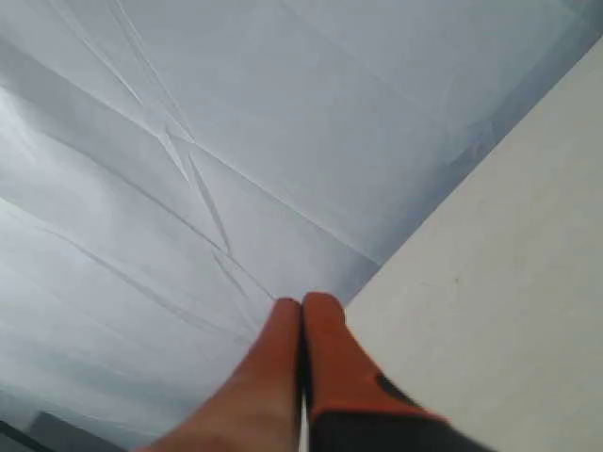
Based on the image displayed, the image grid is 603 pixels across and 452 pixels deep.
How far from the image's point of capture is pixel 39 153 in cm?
71.3

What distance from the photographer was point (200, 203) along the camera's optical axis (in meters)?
0.748

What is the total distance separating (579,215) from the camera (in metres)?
0.410

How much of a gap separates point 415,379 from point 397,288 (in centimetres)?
15.5

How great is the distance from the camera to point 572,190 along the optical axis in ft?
1.439

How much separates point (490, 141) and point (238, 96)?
1.237 feet

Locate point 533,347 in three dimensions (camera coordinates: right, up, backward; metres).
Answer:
(0.180, -0.109, -0.363)

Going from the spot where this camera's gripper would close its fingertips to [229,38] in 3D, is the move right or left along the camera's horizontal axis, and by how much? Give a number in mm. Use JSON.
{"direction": "left", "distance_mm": 99}

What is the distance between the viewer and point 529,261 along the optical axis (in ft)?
1.401

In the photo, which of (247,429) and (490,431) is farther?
(490,431)

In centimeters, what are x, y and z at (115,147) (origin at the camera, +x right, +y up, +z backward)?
(-28.1, 8.9, -70.9)

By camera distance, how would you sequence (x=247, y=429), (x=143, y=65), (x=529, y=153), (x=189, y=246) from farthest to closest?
(x=189, y=246), (x=143, y=65), (x=529, y=153), (x=247, y=429)

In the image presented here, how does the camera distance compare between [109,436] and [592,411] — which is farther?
[109,436]

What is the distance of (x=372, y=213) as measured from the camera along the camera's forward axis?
74.9cm

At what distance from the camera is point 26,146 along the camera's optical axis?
0.708 meters

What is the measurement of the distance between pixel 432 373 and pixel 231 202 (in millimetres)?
419

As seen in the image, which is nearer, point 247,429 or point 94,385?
point 247,429

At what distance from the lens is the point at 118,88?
0.672 meters

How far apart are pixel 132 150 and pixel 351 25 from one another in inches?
14.57

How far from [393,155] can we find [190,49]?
13.01 inches

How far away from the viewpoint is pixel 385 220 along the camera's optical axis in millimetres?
753

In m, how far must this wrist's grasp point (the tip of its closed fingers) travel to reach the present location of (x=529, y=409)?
0.287

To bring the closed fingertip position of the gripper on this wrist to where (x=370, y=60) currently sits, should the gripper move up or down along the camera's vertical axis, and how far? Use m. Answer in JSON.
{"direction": "up", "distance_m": 0.236}

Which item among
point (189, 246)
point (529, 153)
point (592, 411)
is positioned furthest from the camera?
point (189, 246)

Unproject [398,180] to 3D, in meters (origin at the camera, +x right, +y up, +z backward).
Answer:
(0.152, 0.040, -0.723)

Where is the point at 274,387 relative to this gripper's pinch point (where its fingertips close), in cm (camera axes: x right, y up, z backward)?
(-0.6, 0.4, 4.4)

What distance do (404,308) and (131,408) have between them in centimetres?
65.8
